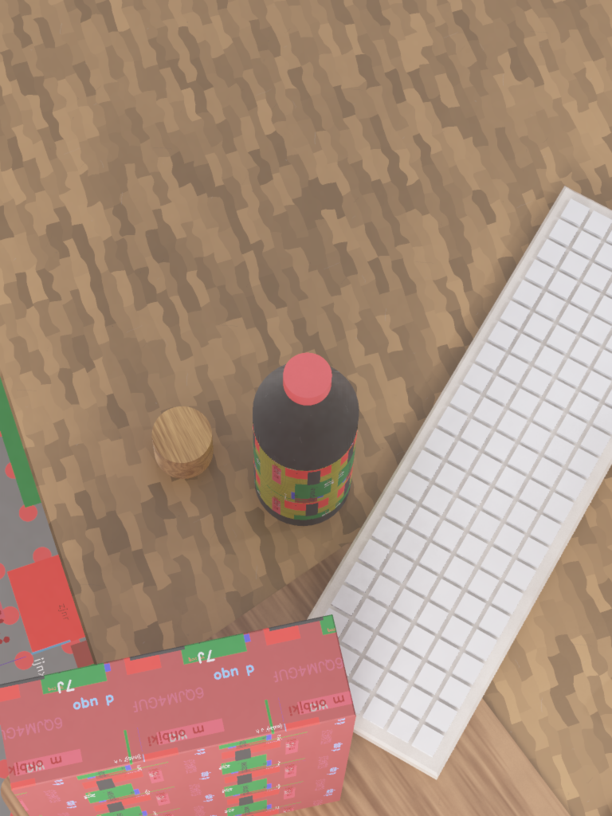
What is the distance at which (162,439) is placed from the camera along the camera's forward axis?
1.420 m

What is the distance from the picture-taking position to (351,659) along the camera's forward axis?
1385 millimetres

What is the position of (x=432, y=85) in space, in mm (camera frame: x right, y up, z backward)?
(97, 247, -1561)

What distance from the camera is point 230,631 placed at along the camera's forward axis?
140.7 centimetres

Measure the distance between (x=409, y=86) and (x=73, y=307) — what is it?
0.311 metres

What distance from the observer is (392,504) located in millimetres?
1423

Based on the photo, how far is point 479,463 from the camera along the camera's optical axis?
143.5 cm

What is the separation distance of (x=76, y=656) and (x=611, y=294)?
0.806 m

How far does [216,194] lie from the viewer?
5.005ft

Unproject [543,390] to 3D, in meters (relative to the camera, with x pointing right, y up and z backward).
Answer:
(0.170, 0.013, -1.455)

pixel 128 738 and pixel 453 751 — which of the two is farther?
pixel 453 751

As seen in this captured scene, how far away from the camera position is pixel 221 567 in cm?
142.5

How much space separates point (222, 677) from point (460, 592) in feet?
1.077

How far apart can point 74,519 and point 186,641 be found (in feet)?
0.389

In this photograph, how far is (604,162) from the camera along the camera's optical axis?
1.540m

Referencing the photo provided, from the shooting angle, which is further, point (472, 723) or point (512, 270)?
point (512, 270)

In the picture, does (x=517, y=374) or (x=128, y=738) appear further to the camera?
(x=517, y=374)

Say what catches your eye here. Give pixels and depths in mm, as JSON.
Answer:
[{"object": "keyboard", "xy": [483, 497], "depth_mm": 1427}, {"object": "bottle", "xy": [304, 441], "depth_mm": 1291}]
